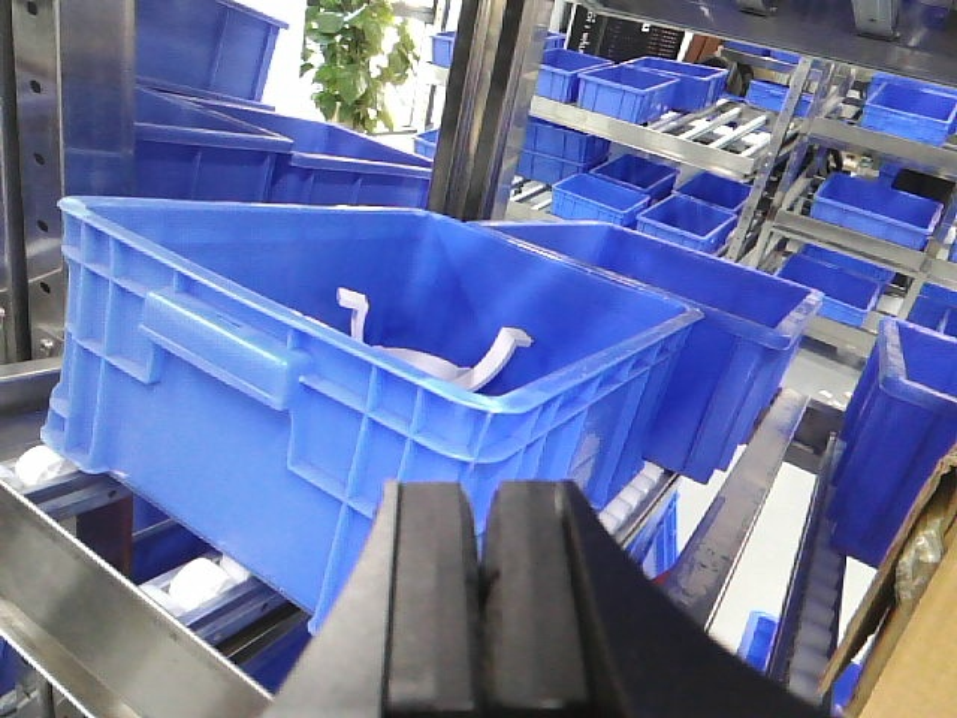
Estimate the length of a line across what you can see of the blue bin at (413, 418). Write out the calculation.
Physical size: about 45.1 cm
Opposite edges: (56, 388), (643, 438)
Apparent size = sqrt((643 - 56)^2 + (438 - 388)^2) = 589 px
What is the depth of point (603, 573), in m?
0.089
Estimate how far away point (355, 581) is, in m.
0.090
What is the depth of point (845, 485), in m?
0.693
